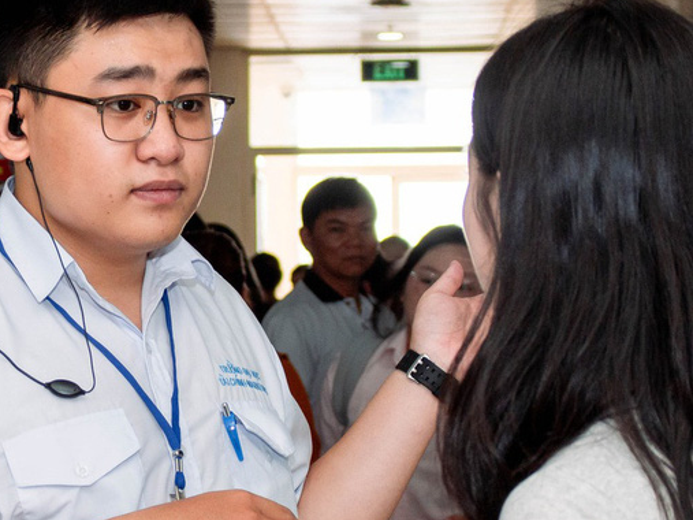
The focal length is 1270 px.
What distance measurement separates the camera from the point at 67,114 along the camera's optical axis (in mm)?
1538

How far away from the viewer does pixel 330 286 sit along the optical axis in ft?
16.2

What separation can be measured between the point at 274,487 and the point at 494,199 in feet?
2.02

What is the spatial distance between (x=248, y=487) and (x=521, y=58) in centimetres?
71

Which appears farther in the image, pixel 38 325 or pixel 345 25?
pixel 345 25

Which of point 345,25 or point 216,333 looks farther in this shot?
point 345,25

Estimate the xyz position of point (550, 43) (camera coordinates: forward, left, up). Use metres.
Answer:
(1.12, -0.17, 0.18)

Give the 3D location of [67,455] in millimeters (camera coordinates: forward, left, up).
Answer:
(1411, 316, -221)

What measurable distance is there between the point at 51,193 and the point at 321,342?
310 centimetres

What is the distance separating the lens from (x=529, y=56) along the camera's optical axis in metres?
1.12

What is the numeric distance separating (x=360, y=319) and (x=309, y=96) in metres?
9.24

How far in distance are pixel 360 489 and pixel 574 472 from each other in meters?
0.70

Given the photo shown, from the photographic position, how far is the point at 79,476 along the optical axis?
141cm

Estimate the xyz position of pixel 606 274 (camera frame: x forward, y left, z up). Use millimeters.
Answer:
(1064, -209, -12)

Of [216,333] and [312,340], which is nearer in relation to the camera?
[216,333]

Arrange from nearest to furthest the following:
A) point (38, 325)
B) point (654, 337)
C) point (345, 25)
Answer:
point (654, 337)
point (38, 325)
point (345, 25)

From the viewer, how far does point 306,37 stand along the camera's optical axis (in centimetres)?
1210

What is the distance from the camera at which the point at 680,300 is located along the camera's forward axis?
1.06 m

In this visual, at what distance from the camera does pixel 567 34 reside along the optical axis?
112 centimetres

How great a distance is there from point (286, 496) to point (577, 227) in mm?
724

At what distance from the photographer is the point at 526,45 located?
1.13m

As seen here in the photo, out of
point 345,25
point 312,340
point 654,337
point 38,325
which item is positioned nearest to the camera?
point 654,337

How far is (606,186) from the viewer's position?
3.51 ft
